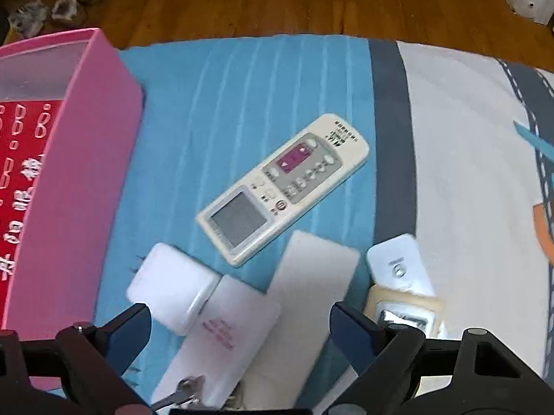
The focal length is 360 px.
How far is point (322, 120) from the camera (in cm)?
26.8
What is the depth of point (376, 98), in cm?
28.2
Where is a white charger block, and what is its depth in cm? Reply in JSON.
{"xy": [170, 282], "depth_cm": 24.6}
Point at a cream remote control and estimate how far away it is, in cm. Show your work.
Location: (297, 177)
Opposite edges: (214, 244), (353, 129)
Size in the image = √((353 - 214)² + (244 - 129)²) = 180 px
Real size ≈ 13.7 cm
Depth = focal length · real size / size in the image = 360 · 13.7 / 180 = 27.4 cm
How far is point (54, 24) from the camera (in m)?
1.105
